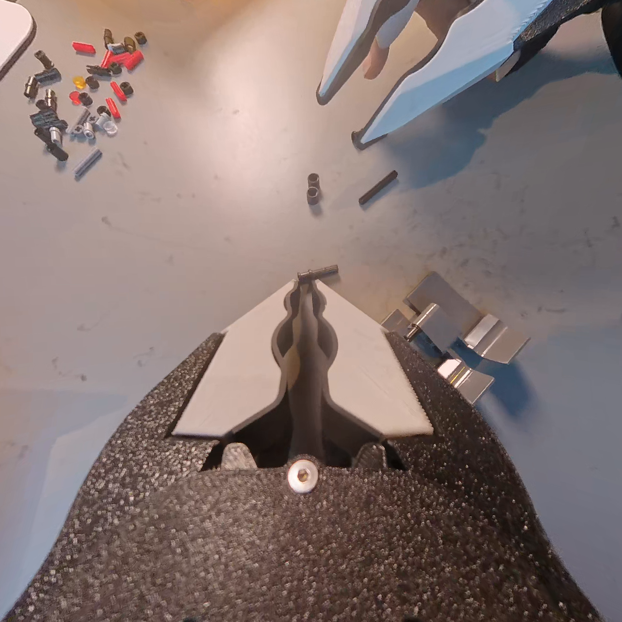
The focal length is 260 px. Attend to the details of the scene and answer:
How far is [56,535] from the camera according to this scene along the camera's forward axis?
12.9 cm

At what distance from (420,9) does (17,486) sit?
35.0cm

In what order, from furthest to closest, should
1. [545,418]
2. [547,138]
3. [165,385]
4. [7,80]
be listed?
[7,80] → [547,138] → [545,418] → [165,385]

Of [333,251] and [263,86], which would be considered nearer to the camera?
[333,251]

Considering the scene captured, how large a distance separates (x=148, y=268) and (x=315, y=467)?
0.158 metres

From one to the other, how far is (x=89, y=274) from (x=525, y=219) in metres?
0.271

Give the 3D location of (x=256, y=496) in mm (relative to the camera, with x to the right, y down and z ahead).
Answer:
(-10, 35, 49)

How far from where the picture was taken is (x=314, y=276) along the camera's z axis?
0.156 metres

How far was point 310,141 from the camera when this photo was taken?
17.9 cm

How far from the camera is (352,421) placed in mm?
67

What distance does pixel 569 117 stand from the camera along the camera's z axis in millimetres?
176

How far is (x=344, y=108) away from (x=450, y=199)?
9.8cm

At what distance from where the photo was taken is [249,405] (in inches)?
2.76

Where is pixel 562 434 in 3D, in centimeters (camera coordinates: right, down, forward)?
(12.8, 6.3, 13.3)

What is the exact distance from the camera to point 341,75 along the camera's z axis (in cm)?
11.7

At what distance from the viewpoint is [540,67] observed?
0.186m

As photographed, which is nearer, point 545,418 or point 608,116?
point 545,418

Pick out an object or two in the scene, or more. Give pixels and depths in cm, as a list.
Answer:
- small black pin (318, 272): 15.5 cm
- bushes (313, 188): 16.2 cm
